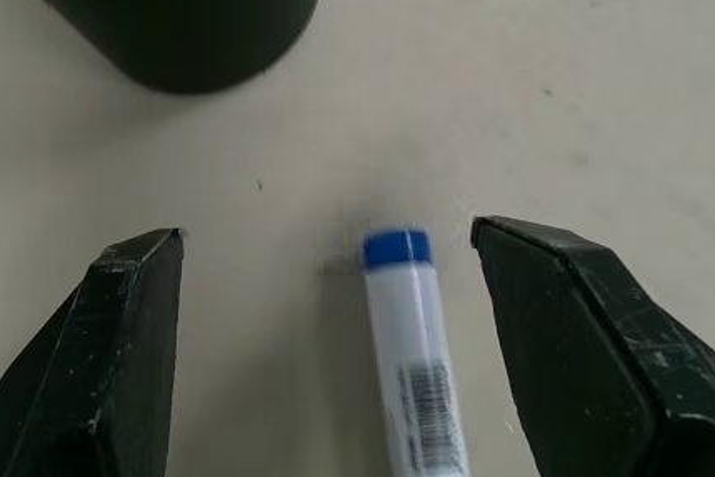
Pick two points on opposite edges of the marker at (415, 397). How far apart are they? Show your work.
Physical size ≈ 1.2 cm
Opposite edges: (381, 403), (454, 391)
Size in the image = √((454 - 381)² + (403 - 391)²) = 74 px
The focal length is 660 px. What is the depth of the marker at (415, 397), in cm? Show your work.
Distance = focal length · physical size / size in the image = 660 · 1.2 / 74 = 10.7 cm
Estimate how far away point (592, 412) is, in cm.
6.9
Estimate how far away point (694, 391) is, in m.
0.061
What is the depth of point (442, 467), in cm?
10.7
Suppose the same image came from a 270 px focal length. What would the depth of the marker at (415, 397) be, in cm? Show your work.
Distance = focal length · physical size / size in the image = 270 · 1.2 / 74 = 4.4 cm
